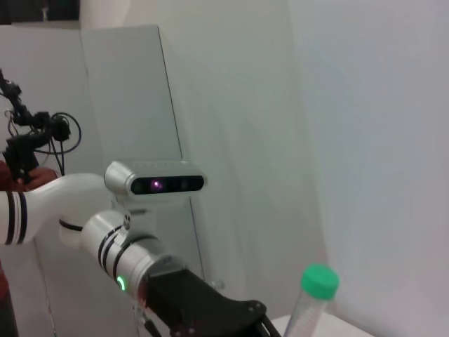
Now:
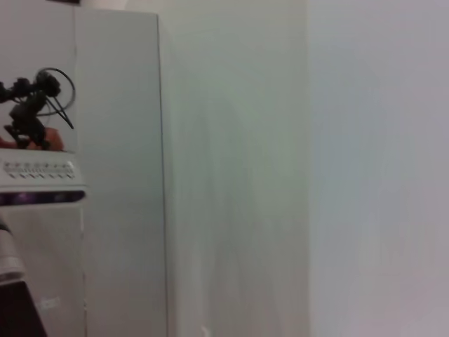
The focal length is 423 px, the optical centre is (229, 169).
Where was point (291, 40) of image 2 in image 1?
[279, 42]
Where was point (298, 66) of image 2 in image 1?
[288, 64]
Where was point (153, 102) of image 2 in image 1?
[164, 108]
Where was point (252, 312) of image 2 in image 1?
[280, 284]
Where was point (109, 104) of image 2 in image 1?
[124, 116]
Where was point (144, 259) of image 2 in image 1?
[177, 252]
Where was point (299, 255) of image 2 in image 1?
[311, 228]
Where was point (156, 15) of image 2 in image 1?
[157, 26]
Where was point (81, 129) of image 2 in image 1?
[103, 142]
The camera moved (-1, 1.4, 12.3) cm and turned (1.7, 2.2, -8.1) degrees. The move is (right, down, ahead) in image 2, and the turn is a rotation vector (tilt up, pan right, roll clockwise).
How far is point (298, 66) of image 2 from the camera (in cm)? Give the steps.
In image 1: (288, 64)
Lens distortion: small
With the camera's turn undone = (288, 64) rotated by (-1.7, -2.2, 8.1) degrees = (284, 86)
Disparity in y = 86 - 66 = 20 px
Pixels from centre = 86 - 169 = -83 px
Depth = (focal length * move down - pixels from centre * move ahead) / disparity = (423 * 1.4 - (-83) * 12.3) / 20 = (592.2 - (-1020.9)) / 20 = 1613.1 / 20 = 80.7 cm
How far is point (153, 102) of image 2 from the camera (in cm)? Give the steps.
In image 1: (164, 108)
Lens distortion: small
With the camera's turn undone = (164, 108) rotated by (-1.7, -2.2, 8.1) degrees = (156, 111)
Disparity in y = 111 - 102 = 9 px, too small to triangulate
Estimated depth ≈ 160.4 cm
